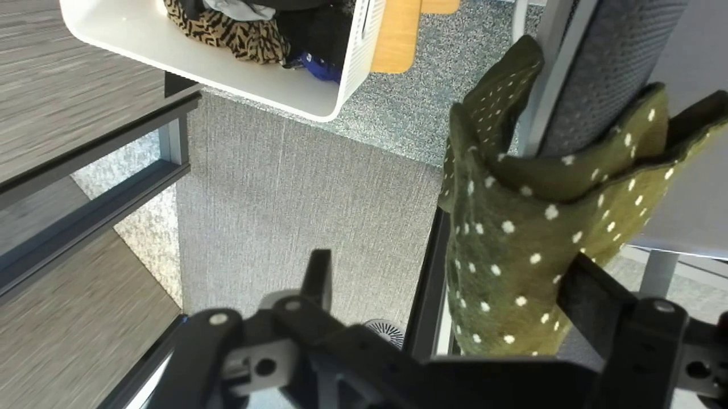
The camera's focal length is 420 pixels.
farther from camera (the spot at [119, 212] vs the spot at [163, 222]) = The spot at [163, 222]
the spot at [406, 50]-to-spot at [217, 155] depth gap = 1.11m
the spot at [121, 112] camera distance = 1.13m
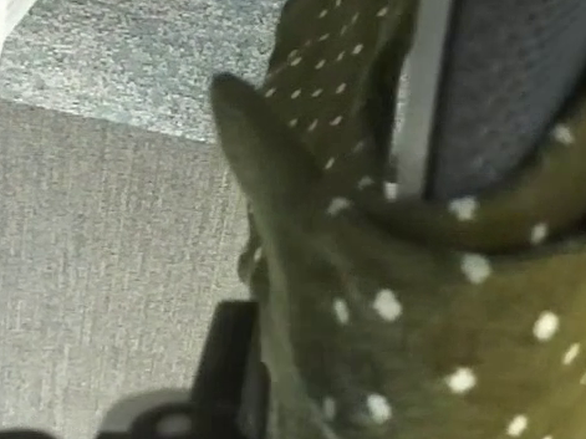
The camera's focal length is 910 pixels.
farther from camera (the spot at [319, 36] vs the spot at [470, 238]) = The spot at [319, 36]
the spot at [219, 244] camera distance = 1.56m
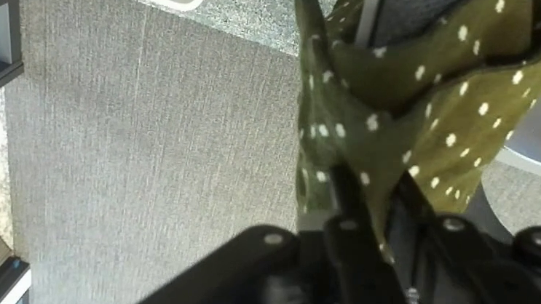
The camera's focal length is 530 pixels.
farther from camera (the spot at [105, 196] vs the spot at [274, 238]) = The spot at [105, 196]
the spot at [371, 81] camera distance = 0.14m
